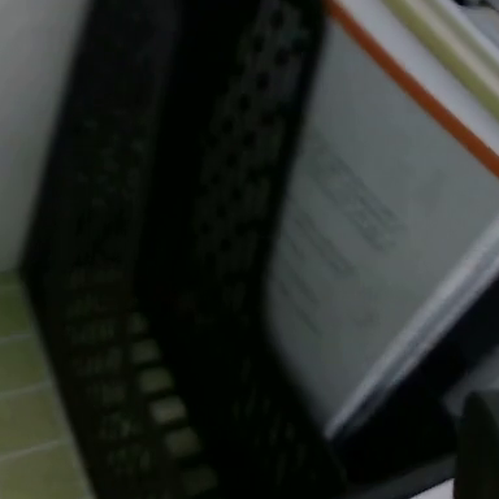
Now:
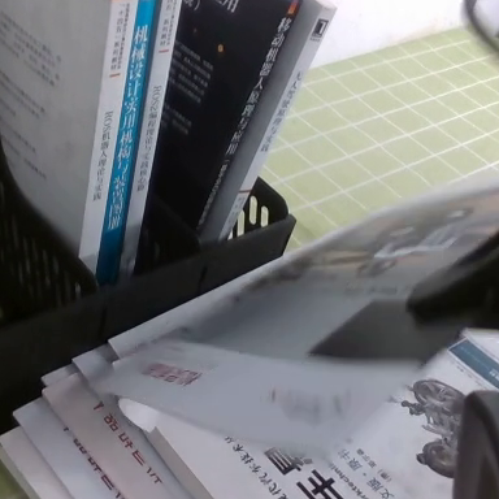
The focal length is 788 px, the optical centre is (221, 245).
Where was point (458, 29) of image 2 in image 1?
out of view
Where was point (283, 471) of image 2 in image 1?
out of view
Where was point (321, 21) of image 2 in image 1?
out of view
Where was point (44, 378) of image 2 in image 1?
out of view
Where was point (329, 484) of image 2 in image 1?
out of view
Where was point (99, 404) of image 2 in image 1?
out of view
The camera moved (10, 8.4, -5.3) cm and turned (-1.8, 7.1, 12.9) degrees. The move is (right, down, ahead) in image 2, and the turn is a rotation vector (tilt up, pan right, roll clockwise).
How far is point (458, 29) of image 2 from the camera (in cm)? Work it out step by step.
Match in image 1: out of view, so can't triangulate
Depth by eye ≈ 108.8 cm
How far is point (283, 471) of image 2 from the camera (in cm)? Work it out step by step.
Match in image 1: out of view, so can't triangulate
Depth by eye ≈ 42.7 cm
